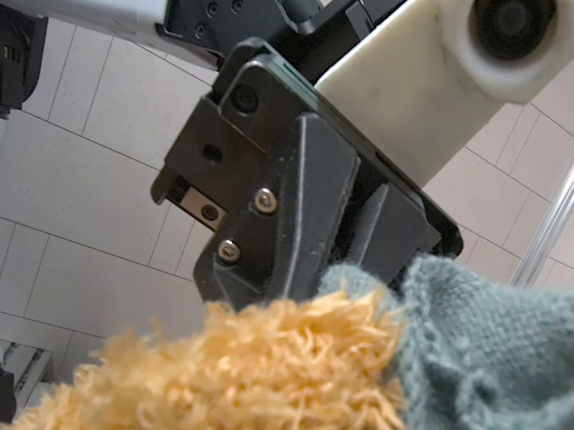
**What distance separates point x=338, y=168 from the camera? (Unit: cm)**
13.0

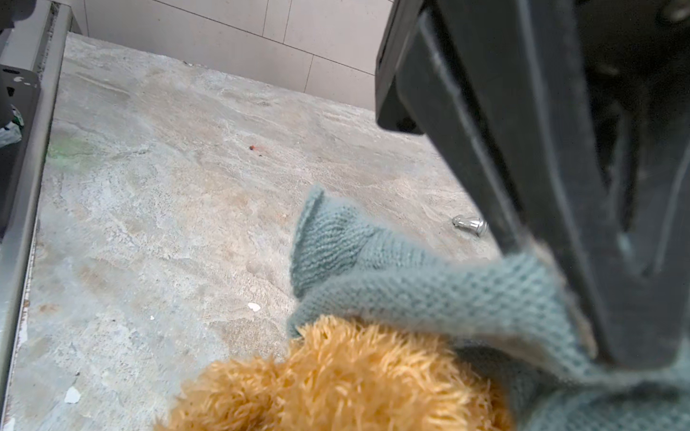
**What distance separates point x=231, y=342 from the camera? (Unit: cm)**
22.3

